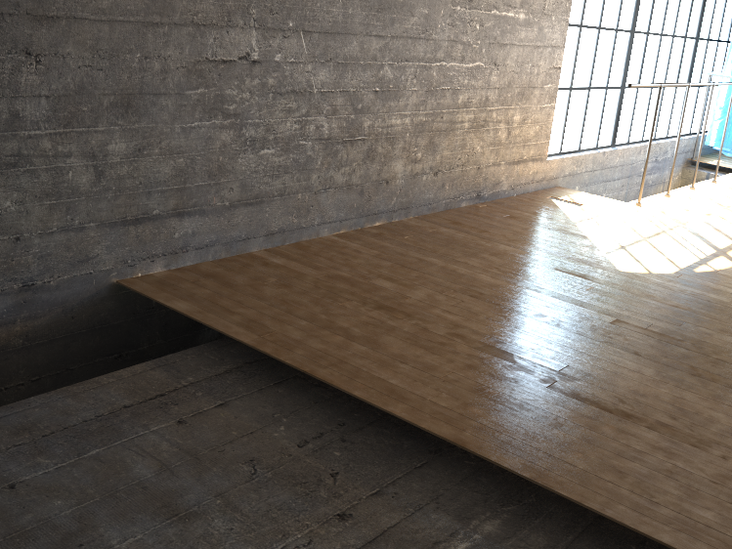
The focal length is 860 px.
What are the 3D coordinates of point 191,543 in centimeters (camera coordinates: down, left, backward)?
(61, 40, -204)

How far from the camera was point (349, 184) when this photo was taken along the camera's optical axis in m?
4.31

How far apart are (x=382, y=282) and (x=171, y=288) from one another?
35.0 inches

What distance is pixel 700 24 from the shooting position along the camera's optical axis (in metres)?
7.74

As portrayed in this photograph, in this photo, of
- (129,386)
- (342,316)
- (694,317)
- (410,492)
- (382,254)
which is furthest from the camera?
(382,254)

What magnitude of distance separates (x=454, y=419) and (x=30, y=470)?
1159mm

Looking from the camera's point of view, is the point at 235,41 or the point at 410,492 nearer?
the point at 410,492

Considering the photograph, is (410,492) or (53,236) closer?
(410,492)

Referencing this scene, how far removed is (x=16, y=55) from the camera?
2766 millimetres

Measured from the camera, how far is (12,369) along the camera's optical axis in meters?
3.12

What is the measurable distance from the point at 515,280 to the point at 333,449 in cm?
168

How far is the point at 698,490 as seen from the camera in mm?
2353

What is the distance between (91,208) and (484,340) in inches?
59.9

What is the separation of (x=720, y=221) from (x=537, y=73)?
5.13 feet

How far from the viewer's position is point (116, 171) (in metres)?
3.21

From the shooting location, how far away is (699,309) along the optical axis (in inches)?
151

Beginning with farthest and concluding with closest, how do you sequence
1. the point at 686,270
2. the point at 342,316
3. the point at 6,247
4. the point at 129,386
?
the point at 686,270, the point at 342,316, the point at 6,247, the point at 129,386

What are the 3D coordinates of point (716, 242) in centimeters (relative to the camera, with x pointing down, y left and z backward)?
(-19, -207, -507)

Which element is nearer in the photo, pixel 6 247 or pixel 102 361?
pixel 6 247

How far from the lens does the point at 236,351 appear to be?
120 inches

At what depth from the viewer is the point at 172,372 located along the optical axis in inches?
112

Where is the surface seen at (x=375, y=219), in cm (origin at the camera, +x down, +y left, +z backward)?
(-29, -5, -457)

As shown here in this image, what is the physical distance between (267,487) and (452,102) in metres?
3.04
